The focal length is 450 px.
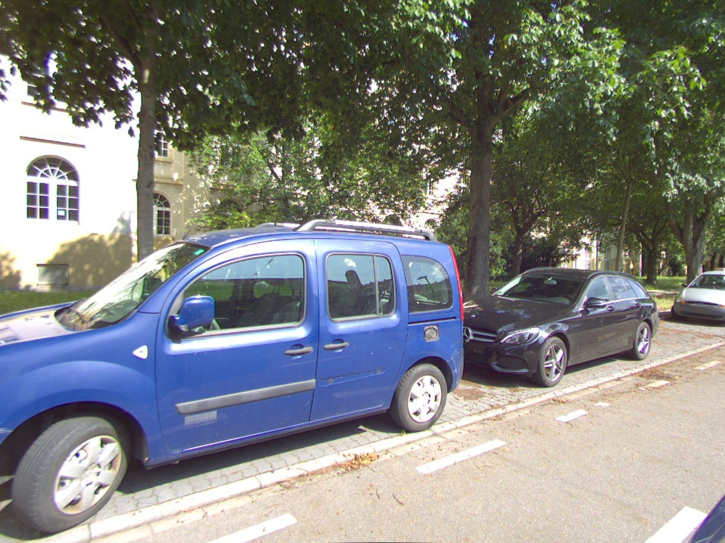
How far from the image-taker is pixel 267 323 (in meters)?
4.22

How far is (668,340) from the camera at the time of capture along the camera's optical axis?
908cm

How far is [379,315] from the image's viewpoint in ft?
12.4

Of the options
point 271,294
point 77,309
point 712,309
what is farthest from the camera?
point 712,309

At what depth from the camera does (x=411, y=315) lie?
4.01 meters

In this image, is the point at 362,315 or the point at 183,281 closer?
the point at 183,281

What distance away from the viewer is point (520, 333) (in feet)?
18.8

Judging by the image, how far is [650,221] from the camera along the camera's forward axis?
2785 centimetres

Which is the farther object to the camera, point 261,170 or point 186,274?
point 261,170

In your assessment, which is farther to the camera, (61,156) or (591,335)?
(61,156)

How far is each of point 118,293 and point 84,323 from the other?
1163 mm

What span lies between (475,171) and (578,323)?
5980mm

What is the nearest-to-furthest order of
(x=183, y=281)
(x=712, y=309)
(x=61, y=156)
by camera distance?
1. (x=183, y=281)
2. (x=712, y=309)
3. (x=61, y=156)

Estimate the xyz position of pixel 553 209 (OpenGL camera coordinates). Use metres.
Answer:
(9.04, 2.83, -20.82)

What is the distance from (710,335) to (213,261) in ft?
36.4

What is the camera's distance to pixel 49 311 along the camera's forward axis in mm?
3499

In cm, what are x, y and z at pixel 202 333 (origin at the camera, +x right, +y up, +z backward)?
(-153, -57, -439)

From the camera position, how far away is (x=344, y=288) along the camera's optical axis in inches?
195

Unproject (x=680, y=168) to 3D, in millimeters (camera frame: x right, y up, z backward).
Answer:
(9626, 3003, -13133)

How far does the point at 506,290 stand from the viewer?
7439 mm

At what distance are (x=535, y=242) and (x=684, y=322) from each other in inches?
906

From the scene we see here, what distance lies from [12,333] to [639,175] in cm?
1684

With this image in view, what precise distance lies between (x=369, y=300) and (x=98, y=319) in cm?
231
